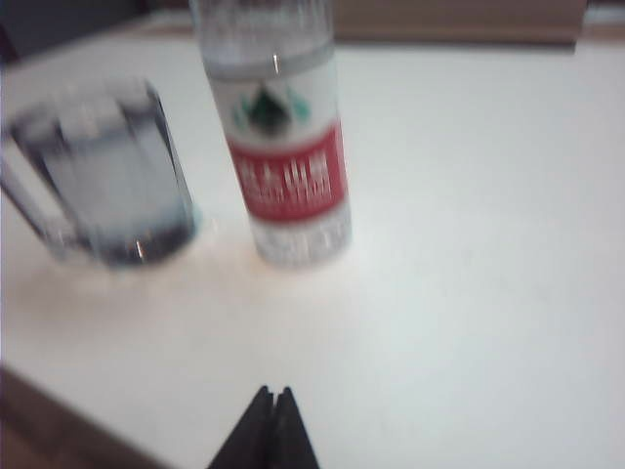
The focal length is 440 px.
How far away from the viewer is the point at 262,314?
24.3 cm

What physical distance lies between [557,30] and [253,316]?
1.860ft

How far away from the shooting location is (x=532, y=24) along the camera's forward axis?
585 millimetres

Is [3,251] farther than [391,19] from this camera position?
No

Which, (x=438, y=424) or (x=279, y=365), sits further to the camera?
(x=279, y=365)

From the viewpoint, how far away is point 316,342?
22.2cm

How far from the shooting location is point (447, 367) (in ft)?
0.66

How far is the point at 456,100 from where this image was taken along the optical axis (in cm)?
44.3

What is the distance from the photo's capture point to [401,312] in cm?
23.1

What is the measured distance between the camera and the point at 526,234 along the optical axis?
0.877 ft

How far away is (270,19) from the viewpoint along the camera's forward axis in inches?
7.13

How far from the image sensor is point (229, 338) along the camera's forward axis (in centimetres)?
23.1

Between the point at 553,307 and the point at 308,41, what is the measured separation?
0.17 meters

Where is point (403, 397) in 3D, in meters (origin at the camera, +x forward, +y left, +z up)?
(0.193, -0.037, -0.071)

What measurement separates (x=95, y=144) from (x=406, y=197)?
0.20 meters

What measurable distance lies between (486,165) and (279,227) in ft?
0.59

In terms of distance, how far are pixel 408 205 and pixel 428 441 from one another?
167 mm

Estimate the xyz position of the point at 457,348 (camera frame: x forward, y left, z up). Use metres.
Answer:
(0.209, -0.065, -0.054)

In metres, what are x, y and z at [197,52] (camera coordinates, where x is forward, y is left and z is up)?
(0.728, 0.196, 0.295)

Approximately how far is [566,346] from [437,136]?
22.7cm

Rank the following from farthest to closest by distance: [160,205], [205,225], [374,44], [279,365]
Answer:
[374,44], [205,225], [160,205], [279,365]

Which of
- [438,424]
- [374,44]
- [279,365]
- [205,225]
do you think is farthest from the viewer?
[374,44]

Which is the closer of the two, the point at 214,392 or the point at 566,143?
the point at 214,392
